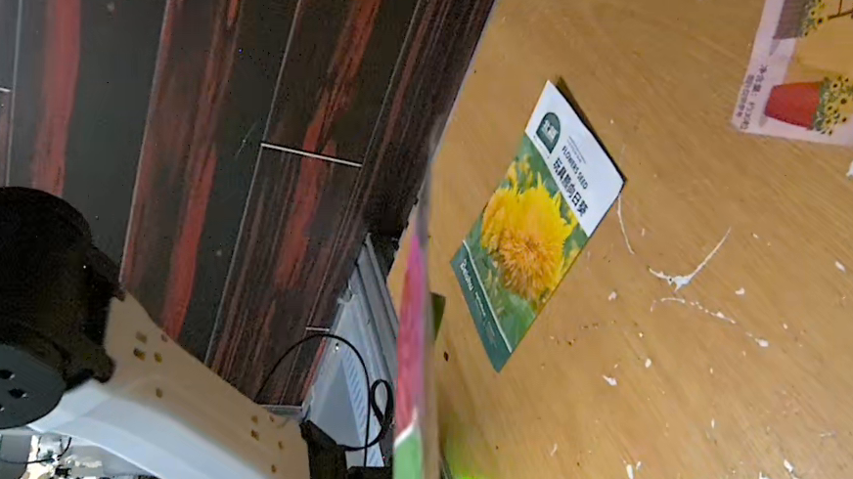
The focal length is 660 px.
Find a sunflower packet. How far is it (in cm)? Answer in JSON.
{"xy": [562, 185], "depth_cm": 44.6}
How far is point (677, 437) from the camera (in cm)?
33.0
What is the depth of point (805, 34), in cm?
30.2
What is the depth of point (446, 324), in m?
0.569
